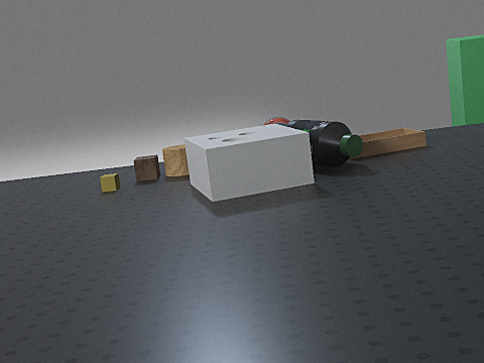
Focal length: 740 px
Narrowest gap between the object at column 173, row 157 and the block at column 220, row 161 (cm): 7.7
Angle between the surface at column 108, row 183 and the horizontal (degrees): 89
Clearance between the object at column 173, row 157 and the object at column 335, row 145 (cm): 13.4
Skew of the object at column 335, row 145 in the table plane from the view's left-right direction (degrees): 59
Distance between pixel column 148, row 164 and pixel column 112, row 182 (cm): 7.1
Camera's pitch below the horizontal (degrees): 11
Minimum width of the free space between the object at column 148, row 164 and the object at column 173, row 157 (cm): 0.9
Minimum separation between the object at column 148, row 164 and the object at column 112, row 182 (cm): 3.8
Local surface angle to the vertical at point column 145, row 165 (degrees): 0
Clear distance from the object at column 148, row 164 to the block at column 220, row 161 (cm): 9.2
